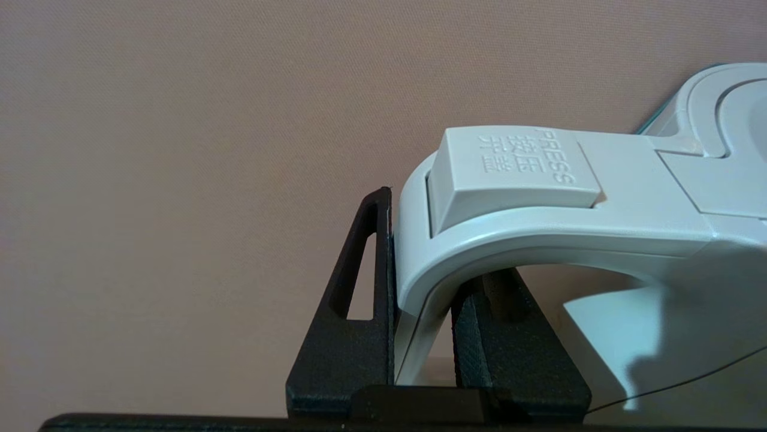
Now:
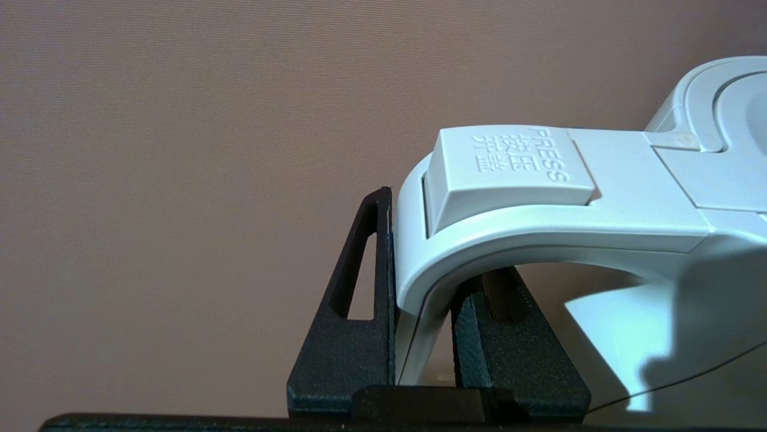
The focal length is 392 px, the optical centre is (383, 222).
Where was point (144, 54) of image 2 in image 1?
out of view
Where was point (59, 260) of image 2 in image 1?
[17, 190]
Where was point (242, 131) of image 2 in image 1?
[258, 29]
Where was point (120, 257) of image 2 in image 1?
[97, 192]
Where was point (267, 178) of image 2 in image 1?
[289, 100]
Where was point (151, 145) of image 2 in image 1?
[133, 39]
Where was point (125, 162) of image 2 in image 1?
[99, 60]
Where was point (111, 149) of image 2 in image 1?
[79, 40]
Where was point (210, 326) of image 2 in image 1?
[211, 289]
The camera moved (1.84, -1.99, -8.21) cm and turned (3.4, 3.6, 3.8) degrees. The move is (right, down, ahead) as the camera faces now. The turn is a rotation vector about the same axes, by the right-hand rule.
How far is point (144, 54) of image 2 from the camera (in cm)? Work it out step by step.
Same point in image 1: out of view, so can't triangulate
Estimated depth ≈ 26.4 cm
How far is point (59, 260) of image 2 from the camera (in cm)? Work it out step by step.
Same point in image 1: (17, 190)
Lens distortion: small
Corrected for the turn = (17, 190) rotated by (-3.4, -3.6, -3.8) degrees = (-32, 239)
Parallax in x = -32 - 59 = -91 px
Pixels from centre = -32 - 383 = -415 px
Depth = (focal length * move right - pixels from centre * move ahead) / parallax = (392 * 1.84 - (-415) * (-8.21)) / (-91) = (721.28 - 3407.15) / (-91) = -2685.87 / (-91) = 29.5 cm
